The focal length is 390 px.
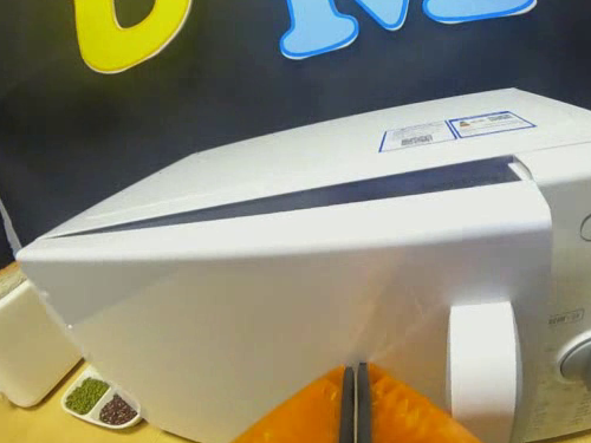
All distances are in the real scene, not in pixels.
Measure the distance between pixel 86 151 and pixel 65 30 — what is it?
292mm

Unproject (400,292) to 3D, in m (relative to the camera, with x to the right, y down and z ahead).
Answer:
(0.033, 0.026, 0.119)

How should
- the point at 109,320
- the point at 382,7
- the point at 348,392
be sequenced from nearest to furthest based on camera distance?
1. the point at 348,392
2. the point at 109,320
3. the point at 382,7

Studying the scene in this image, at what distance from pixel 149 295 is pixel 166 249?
0.04 meters

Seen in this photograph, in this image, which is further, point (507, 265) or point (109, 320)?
point (109, 320)

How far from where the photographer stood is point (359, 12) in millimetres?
444

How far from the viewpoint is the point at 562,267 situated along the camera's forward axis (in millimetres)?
121

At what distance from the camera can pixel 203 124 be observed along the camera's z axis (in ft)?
1.91

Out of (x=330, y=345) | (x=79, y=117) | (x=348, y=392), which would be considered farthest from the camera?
(x=79, y=117)

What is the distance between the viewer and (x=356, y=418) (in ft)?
0.33

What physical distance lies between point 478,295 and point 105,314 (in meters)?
0.19

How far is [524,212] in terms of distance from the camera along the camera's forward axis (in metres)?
0.10

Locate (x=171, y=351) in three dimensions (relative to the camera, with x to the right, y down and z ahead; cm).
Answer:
(-6.8, 7.8, 18.8)

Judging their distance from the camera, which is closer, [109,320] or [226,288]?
[226,288]

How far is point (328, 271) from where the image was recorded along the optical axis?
0.12 meters

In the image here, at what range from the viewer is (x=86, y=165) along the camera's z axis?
0.67 m

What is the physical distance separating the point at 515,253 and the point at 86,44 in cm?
76.5

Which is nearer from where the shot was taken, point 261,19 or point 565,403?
point 565,403

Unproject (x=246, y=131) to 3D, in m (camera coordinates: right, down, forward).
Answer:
(-0.077, -0.154, 0.568)

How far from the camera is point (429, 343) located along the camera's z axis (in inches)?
5.02

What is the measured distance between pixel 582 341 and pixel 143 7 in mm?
731

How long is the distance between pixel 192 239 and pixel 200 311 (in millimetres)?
37

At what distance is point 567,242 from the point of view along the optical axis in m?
0.12
